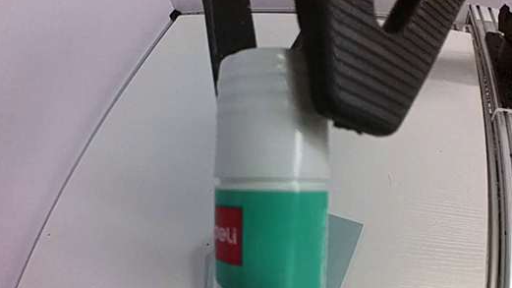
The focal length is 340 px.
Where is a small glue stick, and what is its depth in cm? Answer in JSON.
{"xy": [272, 137], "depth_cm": 5.0}
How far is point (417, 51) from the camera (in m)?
0.05
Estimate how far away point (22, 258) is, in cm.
48.6
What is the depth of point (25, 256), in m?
0.49
